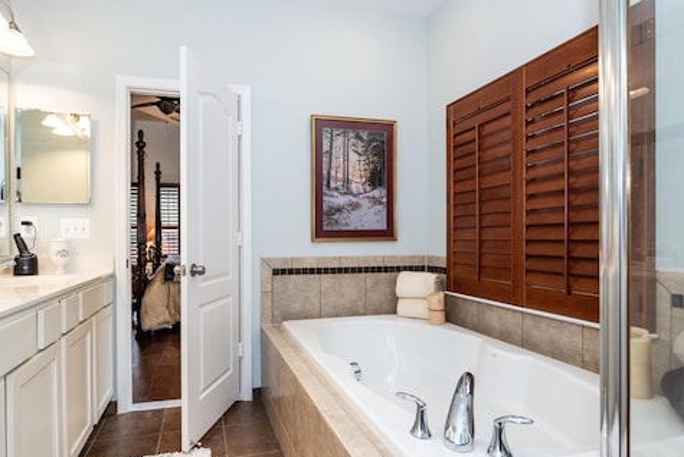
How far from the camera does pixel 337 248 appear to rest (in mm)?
2718

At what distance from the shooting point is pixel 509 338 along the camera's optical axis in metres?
2.10

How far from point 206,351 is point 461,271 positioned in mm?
1594

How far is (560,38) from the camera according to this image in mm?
1899

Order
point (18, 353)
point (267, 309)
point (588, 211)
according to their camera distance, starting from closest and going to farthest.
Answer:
point (18, 353), point (588, 211), point (267, 309)

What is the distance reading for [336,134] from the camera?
271cm

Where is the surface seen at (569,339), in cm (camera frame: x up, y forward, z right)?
(-48, 178, 96)

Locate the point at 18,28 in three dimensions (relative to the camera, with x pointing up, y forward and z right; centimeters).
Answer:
(111, 202, -180)

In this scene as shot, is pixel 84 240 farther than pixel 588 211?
Yes

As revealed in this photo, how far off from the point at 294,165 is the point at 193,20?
1.10 meters

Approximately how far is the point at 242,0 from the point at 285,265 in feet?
5.76

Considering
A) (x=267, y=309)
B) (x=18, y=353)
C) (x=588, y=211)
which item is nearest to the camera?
(x=18, y=353)

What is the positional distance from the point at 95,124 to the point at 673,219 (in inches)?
105

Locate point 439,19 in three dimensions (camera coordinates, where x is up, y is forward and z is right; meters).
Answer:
(1.42, 2.81, 0.65)

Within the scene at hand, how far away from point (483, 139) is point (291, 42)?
139 centimetres

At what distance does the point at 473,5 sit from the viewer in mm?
2484

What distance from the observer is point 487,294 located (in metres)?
2.27

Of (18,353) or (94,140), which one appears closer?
(18,353)

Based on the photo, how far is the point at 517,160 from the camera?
2.08 metres

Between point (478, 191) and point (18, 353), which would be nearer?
point (18, 353)

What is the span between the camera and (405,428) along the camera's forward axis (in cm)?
115

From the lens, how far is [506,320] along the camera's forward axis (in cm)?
213

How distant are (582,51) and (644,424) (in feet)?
4.79
